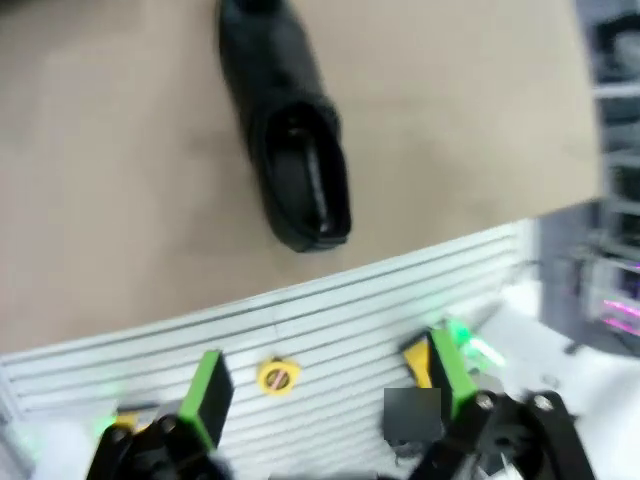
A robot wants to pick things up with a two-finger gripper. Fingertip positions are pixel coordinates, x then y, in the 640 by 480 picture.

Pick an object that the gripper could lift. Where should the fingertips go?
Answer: [[250, 380], [303, 362]]

